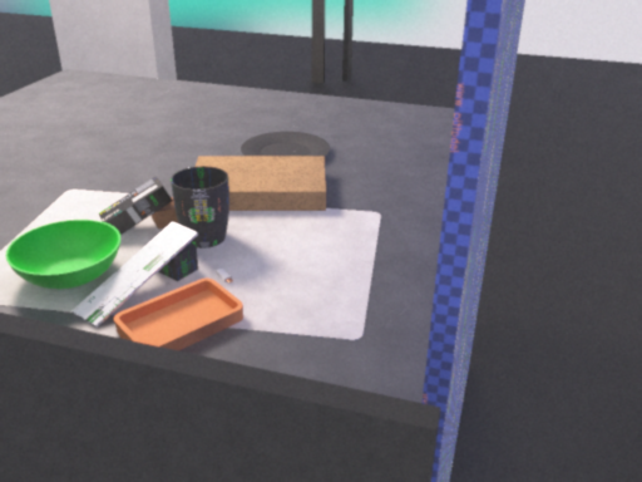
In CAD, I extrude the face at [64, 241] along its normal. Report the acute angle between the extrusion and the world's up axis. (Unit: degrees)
approx. 51°
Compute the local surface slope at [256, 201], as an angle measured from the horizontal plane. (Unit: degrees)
approx. 90°
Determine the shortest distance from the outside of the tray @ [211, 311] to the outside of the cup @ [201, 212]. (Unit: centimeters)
approx. 11 centimeters
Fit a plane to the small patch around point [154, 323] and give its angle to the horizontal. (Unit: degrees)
approx. 0°
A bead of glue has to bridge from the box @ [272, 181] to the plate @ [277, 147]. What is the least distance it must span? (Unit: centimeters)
approx. 1 centimeter
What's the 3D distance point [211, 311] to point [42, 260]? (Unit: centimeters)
approx. 29 centimeters
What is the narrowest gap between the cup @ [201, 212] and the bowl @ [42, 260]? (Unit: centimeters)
approx. 9 centimeters
